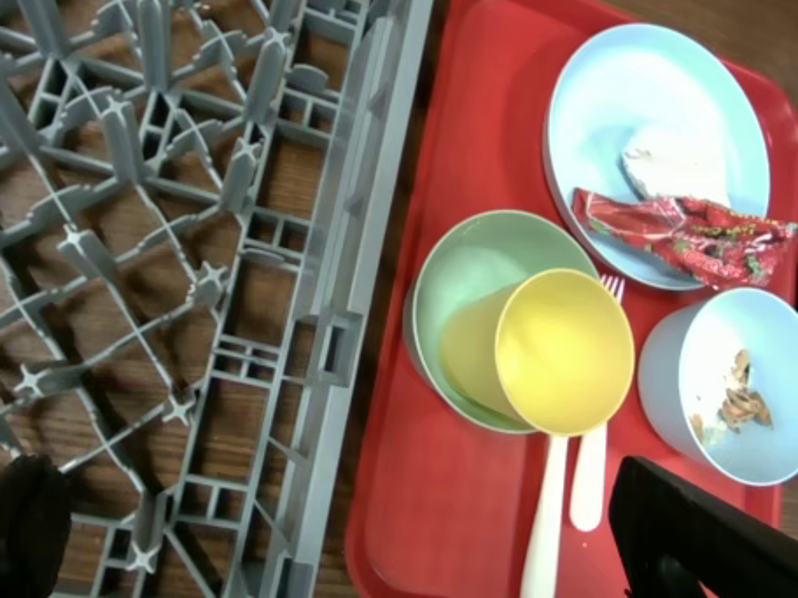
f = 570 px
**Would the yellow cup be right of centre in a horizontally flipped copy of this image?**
No.

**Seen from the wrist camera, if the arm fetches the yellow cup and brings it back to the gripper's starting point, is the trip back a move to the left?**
Yes.

